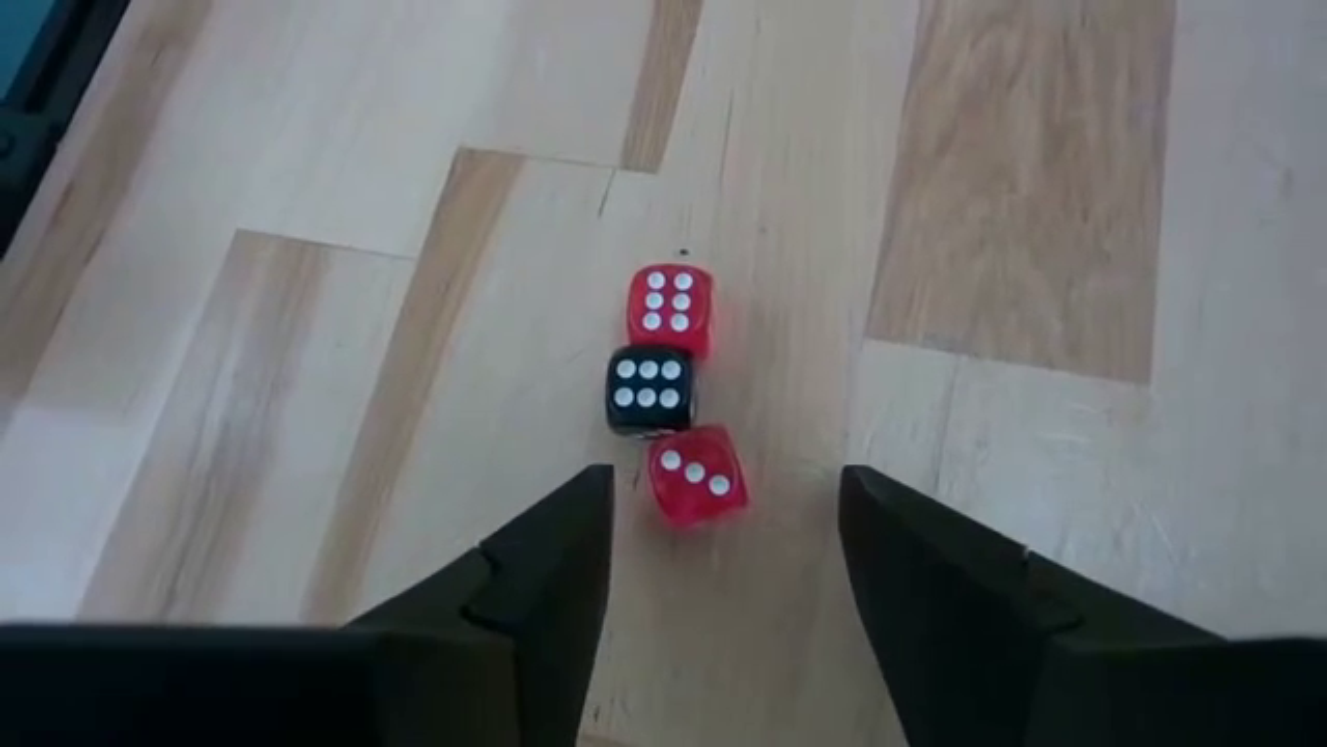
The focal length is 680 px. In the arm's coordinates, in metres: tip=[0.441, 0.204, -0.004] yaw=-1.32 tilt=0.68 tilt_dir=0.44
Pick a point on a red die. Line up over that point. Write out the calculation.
Red die: pixel (697, 484)
Spot straight below the gripper: (735, 493)
Error right in the image: about -0.006 m
Error up in the image: about 0.001 m
Image right, in the arm's axes = (cos(yaw), sin(yaw)) = (cos(-1.32), sin(-1.32)) = (0.248, -0.969)
Image up, in the arm's axes = (-sin(yaw), cos(yaw)) = (0.969, 0.248)
Move = error right * image right + error up * image up = -0.006 * (0.248, -0.969) + 0.001 * (0.969, 0.248) = (-0.001, 0.006) m
Goal = tip + move = (0.441, 0.204) + (-0.001, 0.006) = (0.440, 0.210) m
Length of the move = sqrt((-0.001)^2 + 0.006^2) = 0.006 m
Lined up before moving (within 0.02 m)? 0.006 < 0.02, so yes
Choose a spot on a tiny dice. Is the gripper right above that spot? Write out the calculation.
Tiny dice: pixel (652, 372)
Spot straight below the gripper: (735, 493)
Error right in the image: about -0.013 m
Error up in the image: about 0.019 m
Image right, in the arm's axes = (cos(yaw), sin(yaw)) = (cos(-1.32), sin(-1.32)) = (0.248, -0.969)
Image up, in the arm's axes = (-sin(yaw), cos(yaw)) = (0.969, 0.248)
Move = error right * image right + error up * image up = -0.013 * (0.248, -0.969) + 0.019 * (0.969, 0.248) = (0.015, 0.017) m
Goal = tip + move = (0.441, 0.204) + (0.015, 0.017) = (0.456, 0.221) m
Length of the move = sqrt(0.015^2 + 0.017^2) = 0.023 m
Lined up (within 0.02 m)? 0.023 >= 0.02, so no
